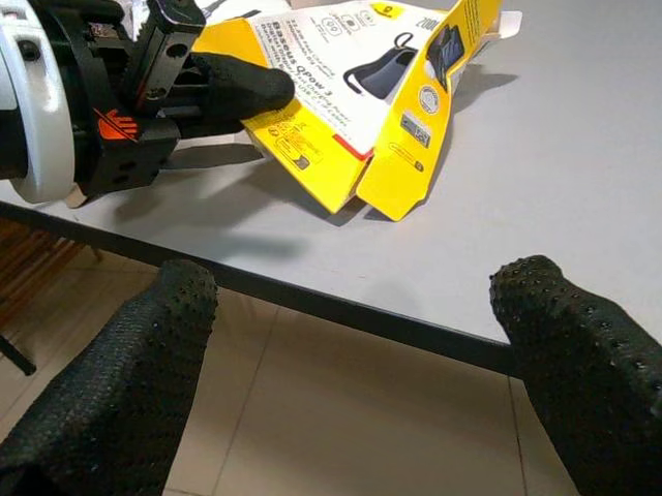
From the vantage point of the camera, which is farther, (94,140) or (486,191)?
(486,191)

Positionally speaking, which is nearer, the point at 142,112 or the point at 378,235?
the point at 142,112

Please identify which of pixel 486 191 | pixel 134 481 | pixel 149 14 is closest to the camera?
pixel 134 481

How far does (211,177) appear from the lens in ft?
0.769

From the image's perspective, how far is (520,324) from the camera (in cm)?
8.7

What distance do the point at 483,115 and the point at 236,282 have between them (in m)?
0.172

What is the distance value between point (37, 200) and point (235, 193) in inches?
3.79

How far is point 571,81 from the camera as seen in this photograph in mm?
265

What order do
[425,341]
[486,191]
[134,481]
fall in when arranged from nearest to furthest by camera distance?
[134,481] → [425,341] → [486,191]

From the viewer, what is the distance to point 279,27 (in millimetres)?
229

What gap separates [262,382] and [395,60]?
82.3cm

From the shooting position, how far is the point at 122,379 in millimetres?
61

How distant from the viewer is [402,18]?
0.254 metres

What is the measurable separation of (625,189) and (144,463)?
205 mm

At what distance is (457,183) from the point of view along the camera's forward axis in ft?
0.662

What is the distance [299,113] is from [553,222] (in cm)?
12.4

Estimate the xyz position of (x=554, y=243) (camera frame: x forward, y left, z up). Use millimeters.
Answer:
(165, -88, 0)

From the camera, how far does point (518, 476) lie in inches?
28.23

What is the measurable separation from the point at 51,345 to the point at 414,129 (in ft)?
4.041

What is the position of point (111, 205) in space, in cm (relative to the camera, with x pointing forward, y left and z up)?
(22.8, 12.0, 2.1)

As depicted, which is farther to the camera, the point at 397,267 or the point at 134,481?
the point at 397,267

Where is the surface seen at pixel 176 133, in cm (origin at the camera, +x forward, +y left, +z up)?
(14.7, 5.4, 3.9)

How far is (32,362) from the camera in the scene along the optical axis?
1061 millimetres
